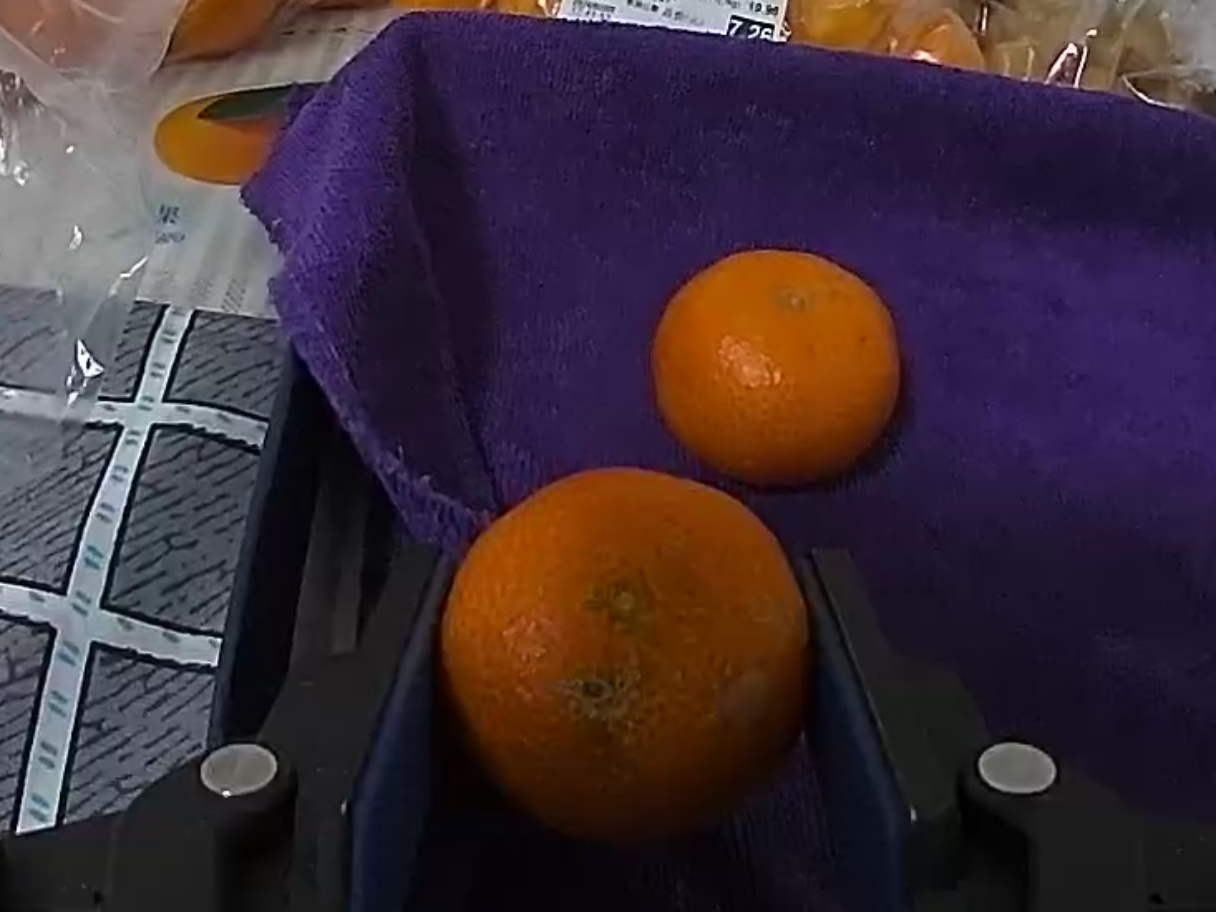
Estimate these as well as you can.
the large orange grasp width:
36 millimeters
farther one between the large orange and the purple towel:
The purple towel
